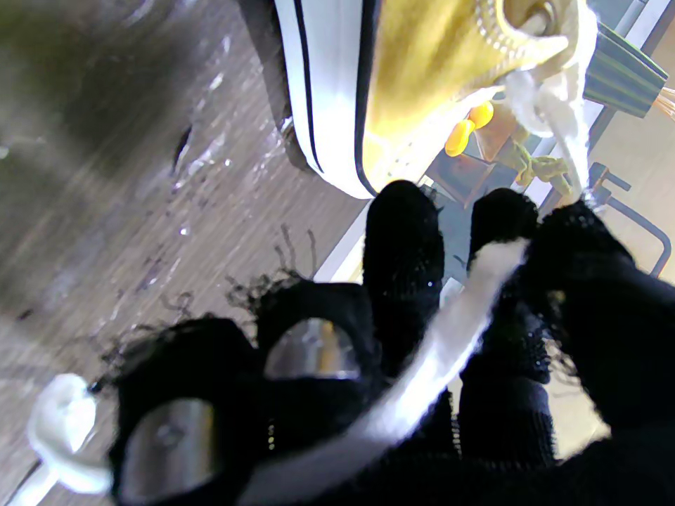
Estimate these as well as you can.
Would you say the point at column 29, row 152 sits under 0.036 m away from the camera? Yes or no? No
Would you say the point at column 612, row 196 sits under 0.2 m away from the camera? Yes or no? No
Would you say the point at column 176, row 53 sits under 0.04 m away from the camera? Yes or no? No
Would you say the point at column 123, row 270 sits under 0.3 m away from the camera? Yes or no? Yes
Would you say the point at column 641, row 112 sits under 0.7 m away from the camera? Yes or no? Yes
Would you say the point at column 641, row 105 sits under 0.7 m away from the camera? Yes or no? Yes
